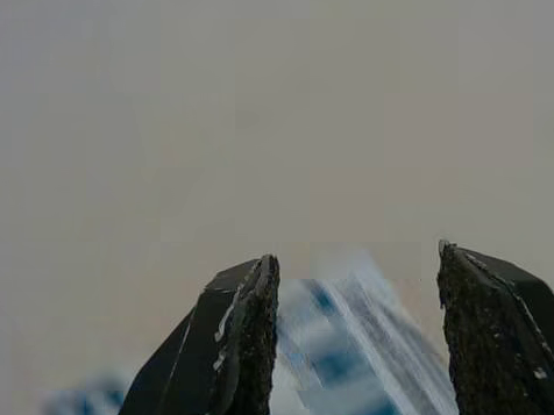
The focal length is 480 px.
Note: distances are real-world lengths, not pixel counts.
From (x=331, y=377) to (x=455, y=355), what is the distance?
17.4cm

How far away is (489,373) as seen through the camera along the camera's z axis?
7.4 cm

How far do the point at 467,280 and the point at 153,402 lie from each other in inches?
2.31

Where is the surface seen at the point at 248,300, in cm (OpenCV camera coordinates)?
(-0.5, 1.6, 8.0)

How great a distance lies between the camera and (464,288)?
0.288ft

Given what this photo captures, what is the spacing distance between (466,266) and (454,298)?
1.0cm

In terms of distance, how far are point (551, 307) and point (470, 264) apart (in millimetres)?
21

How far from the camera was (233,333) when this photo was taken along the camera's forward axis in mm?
73

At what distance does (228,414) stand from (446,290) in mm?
59

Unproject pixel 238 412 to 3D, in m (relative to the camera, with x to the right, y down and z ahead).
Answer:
(-0.006, 0.030, 0.069)

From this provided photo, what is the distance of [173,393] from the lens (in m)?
0.065

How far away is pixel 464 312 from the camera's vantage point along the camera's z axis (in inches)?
3.47

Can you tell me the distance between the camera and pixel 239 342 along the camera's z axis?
0.072 m

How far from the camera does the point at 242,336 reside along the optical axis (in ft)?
0.240

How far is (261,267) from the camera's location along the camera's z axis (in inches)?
3.86

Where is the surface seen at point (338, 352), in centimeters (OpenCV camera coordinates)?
(3.4, 8.2, 26.2)

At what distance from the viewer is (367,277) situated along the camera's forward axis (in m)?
0.279
